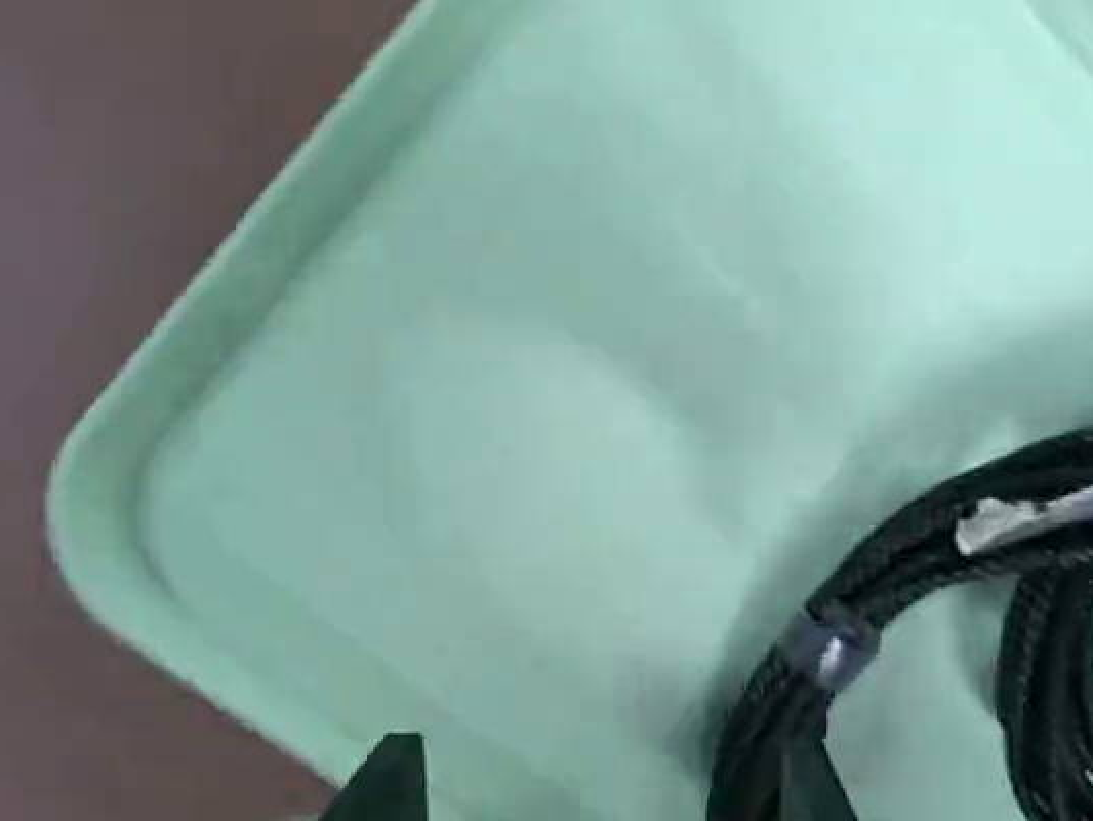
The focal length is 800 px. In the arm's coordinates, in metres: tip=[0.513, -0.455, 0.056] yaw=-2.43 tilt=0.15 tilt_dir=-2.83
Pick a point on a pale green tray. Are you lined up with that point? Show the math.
Pale green tray: at (620, 298)
Going straight down, the gripper lands at: (593, 659)
Gap right in the image ~ 0.009 m
Gap up in the image ~ 0.091 m
Image right, in the arm's axes = (cos(yaw), sin(yaw)) = (cos(-2.43), sin(-2.43)) = (-0.757, -0.653)
Image up, in the arm's axes = (-sin(yaw), cos(yaw)) = (0.653, -0.757)
Move = gap right * image right + gap up * image up = 0.009 * (-0.757, -0.653) + 0.091 * (0.653, -0.757) = (0.053, -0.075) m
Goal = tip + move = (0.513, -0.455) + (0.053, -0.075) = (0.566, -0.530) m
Distance to move = sqrt(0.053**2 + (-0.075)**2) = 0.092 m
Lined up (within 0.02 m)? 0.092 >= 0.02, so no
